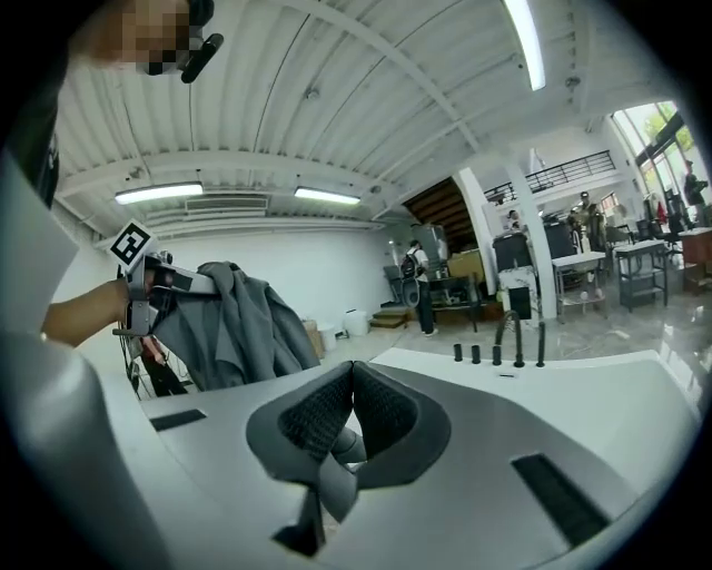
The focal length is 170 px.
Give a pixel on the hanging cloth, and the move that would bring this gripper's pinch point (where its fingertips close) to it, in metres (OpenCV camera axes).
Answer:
(239, 324), offset (-0.143, 0.002, 0.084)

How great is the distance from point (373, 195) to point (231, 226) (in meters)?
2.891

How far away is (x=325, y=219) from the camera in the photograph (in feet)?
11.388

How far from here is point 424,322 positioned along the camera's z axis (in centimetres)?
261.3

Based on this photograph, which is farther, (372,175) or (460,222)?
(460,222)

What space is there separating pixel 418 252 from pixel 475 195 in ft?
6.788

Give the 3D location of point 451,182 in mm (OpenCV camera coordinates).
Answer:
(2043, -2127, 2973)

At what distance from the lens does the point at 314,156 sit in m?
1.988

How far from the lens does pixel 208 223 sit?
208.7 cm

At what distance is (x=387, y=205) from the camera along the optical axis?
3.740m

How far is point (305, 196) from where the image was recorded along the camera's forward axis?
7.708 feet

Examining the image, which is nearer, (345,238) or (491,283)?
(491,283)

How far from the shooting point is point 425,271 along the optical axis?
8.659 feet

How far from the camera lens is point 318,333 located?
267.0 centimetres

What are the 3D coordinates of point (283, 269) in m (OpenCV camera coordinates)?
(-1.445, -0.242, 3.219)

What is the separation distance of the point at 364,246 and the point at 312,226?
167.5 cm

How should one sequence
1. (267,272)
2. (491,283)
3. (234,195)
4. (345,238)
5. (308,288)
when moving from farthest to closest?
(345,238), (308,288), (267,272), (491,283), (234,195)

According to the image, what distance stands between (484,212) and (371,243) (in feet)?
10.107
